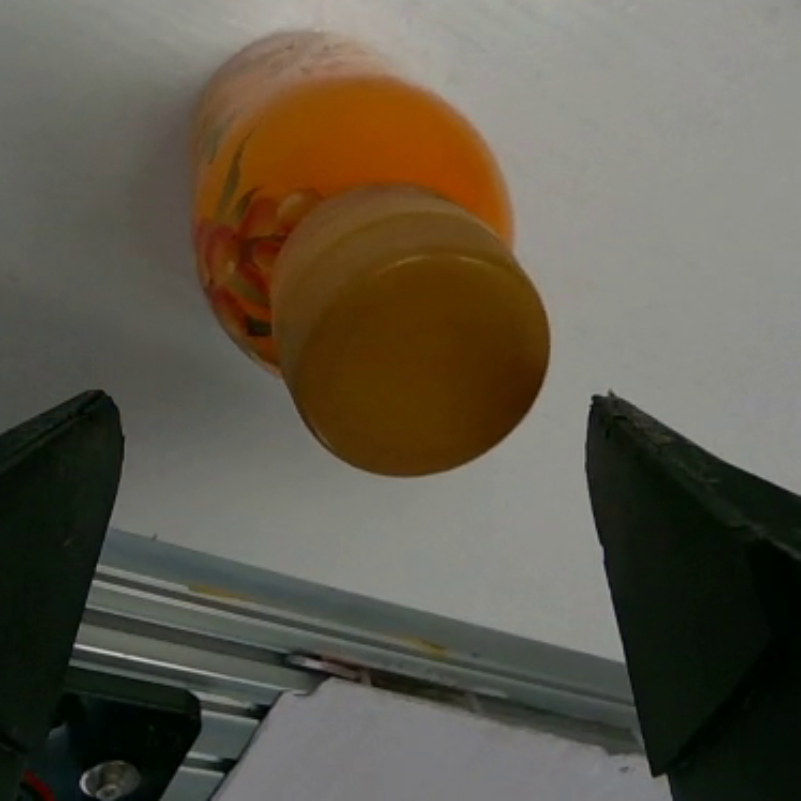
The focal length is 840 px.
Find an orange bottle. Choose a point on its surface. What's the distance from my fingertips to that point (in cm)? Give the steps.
Where the fingertips would meet: at (349, 413), depth ≈ 14.9 cm
Orange bottle: at (350, 215), depth ≈ 12.5 cm
Forward = object depth − fingertip depth = 12.5 − 14.9 = -2.4 cm
Right of the fingertips ≈ 0.1 cm
Down from the fingertips ≈ -3.2 cm
Straight-line distance = √(forward² + right² + down²) = √((-2.4)² + 0.1² + (-3.2)²) = 4.0 cm
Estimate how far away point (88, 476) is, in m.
0.132
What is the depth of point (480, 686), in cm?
33.0
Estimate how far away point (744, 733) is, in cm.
8.3
